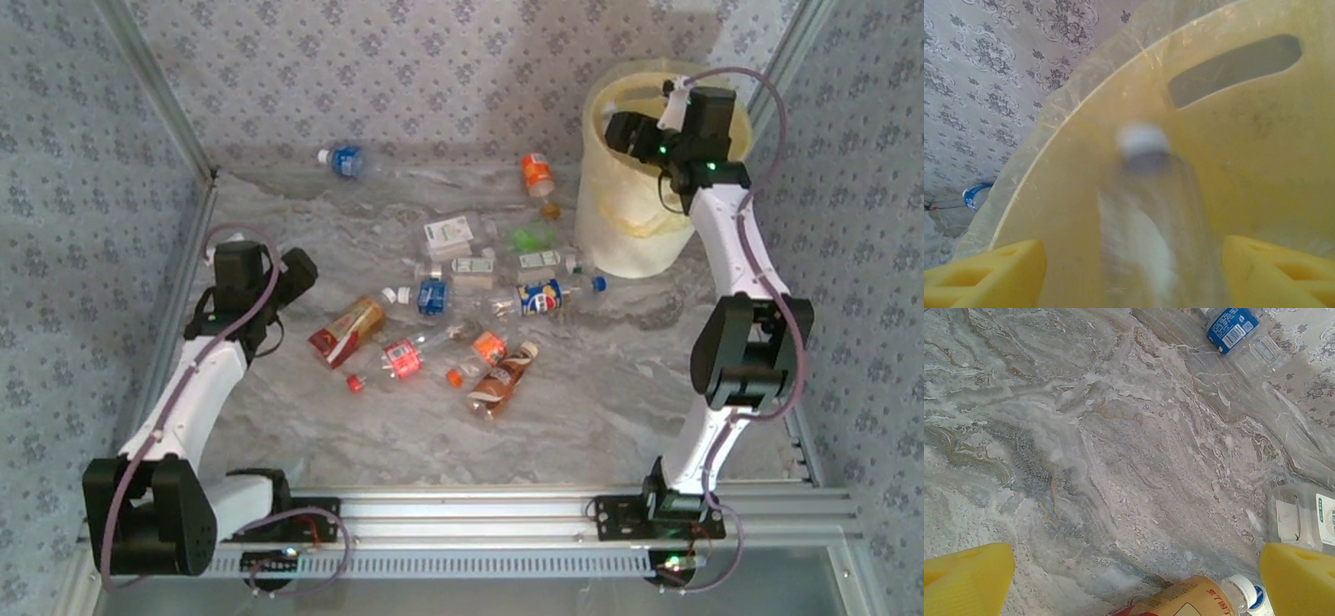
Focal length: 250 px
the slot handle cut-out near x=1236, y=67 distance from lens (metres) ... 0.17
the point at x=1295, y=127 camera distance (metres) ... 0.19
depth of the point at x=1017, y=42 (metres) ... 0.28
